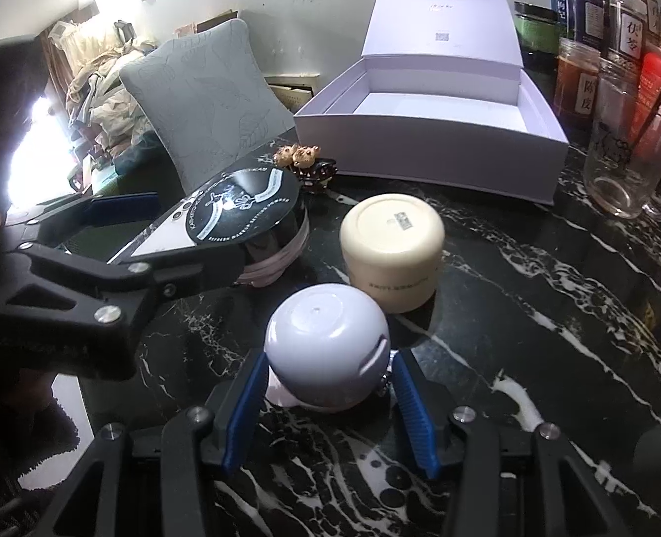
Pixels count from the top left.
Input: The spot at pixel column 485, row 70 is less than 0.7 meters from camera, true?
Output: Yes.
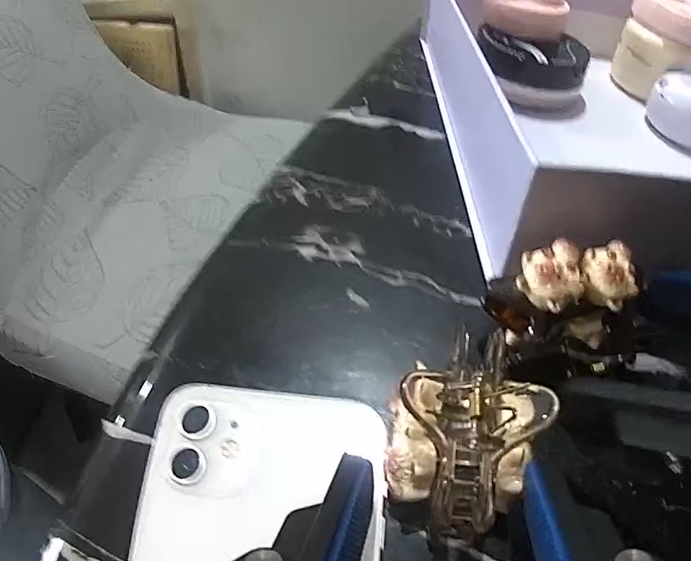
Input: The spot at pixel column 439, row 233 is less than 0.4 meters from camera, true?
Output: Yes.
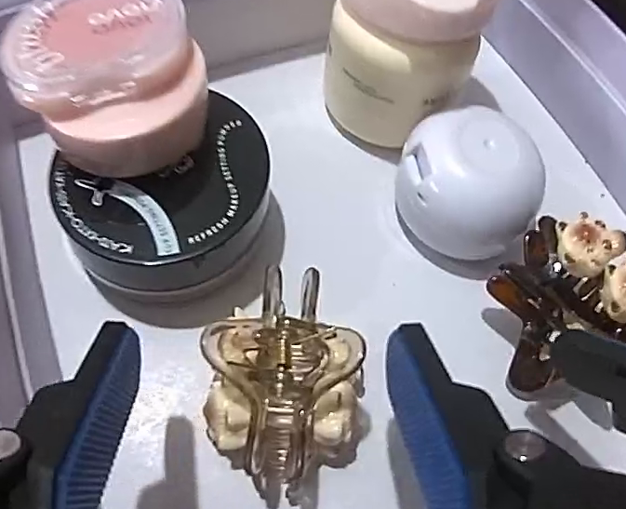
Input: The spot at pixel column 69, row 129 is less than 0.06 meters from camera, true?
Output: No.
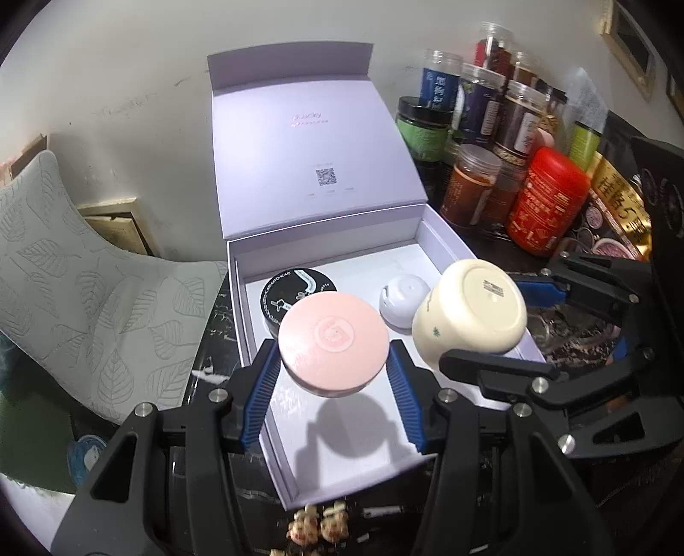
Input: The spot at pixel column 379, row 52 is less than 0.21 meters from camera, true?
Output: No.
